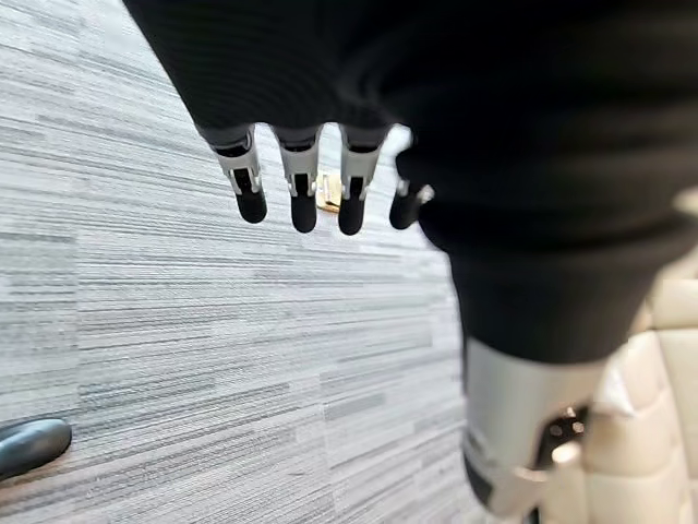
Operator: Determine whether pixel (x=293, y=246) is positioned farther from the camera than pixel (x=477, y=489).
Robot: Yes
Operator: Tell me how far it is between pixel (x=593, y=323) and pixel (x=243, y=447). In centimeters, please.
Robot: Approx. 67.7 cm
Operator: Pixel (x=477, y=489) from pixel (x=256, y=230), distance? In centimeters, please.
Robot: Approx. 66.5 cm
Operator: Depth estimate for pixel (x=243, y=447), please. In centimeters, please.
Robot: Approx. 62.0 cm
